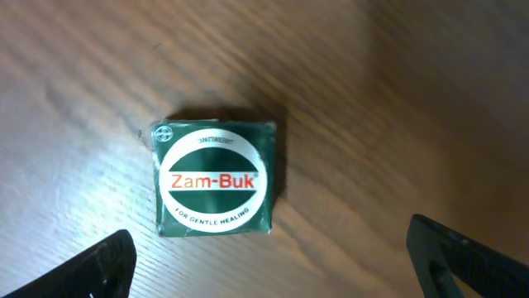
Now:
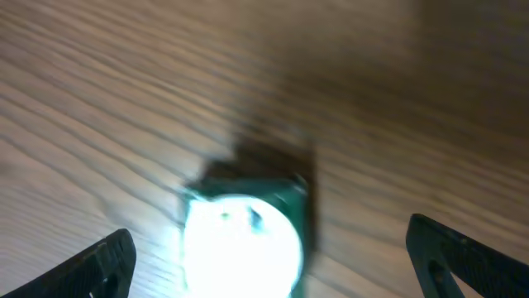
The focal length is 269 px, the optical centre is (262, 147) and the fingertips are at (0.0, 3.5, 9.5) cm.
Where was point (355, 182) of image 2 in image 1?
[314, 130]
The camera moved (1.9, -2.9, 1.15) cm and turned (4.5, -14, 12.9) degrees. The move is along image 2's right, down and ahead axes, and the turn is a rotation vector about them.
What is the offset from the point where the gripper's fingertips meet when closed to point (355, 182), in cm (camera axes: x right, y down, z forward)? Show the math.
Match in image 1: (314, 130)
Lens distortion: small
Without the rotation = (314, 130) rotated by (-4.5, 14, -12.9) degrees = (383, 131)
Parallax in y = 131 − 182 = -51 px
Pixels from centre = 131 − 147 = -16 px
Depth = (focal length × move down − pixels from centre × move ahead) ÷ parallax = (269 × (-2.9) − (-16) × 1.15) ÷ (-51) = (-780.1 − (-18.4)) ÷ (-51) = -761.7 ÷ (-51) = 14.9 cm
Right of the camera = (x − centre x) × depth ÷ focal length = (355 − 262) × 14.9 ÷ 269 = 5.2 cm
Down from the camera = (y − centre y) × depth ÷ focal length = (182 − 147) × 14.9 ÷ 269 = 1.9 cm
Offset = (right, down, depth) − fingertips = (5.2, 1.9, 14.9) − (0.0, 3.5, 9.5) = (5.2, -1.6, 5.4) cm
Between the fingers? no
